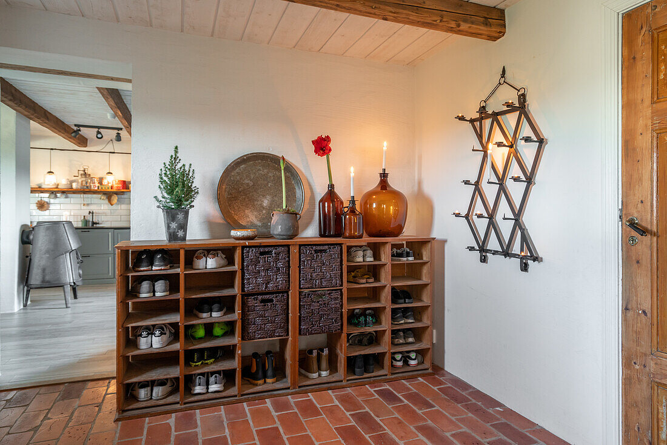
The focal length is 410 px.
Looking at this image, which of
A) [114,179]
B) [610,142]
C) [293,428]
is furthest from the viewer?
[114,179]

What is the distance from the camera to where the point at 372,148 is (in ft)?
11.0

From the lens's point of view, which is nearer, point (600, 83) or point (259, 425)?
point (600, 83)

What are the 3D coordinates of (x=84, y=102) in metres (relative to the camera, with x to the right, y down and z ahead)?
(-2.91, -1.40, 4.78)

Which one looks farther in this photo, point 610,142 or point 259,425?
point 259,425

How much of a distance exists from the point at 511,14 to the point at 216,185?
221 centimetres

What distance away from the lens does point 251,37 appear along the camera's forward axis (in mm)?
2912

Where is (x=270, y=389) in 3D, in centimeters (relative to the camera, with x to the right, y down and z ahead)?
(-41, 109, 268)

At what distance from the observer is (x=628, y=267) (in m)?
1.83

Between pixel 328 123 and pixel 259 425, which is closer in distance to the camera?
pixel 259 425

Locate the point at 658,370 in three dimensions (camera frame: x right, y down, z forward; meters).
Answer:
(1.37, 0.62, 1.73)

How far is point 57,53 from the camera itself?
2600 millimetres

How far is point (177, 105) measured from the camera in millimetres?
2848

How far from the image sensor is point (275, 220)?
2754 millimetres

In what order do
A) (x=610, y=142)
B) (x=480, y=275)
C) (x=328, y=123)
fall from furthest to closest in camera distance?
(x=328, y=123)
(x=480, y=275)
(x=610, y=142)

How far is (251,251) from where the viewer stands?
261 centimetres

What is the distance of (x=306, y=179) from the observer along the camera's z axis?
10.4 ft

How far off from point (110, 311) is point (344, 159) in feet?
11.7

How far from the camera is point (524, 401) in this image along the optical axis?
7.81ft

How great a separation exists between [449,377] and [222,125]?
2453 millimetres

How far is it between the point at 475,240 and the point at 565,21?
53.0 inches

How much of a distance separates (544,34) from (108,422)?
3.25 meters

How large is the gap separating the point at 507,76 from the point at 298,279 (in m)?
1.83
